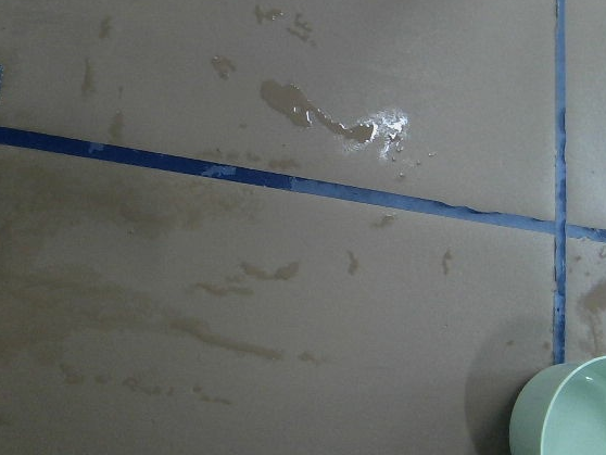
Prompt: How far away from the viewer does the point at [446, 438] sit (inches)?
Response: 13.4 inches

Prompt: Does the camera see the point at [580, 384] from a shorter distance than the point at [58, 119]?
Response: no

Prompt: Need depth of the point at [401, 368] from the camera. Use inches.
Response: 13.2 inches

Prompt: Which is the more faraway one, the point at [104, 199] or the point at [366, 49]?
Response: the point at [366, 49]

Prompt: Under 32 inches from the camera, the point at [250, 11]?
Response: yes

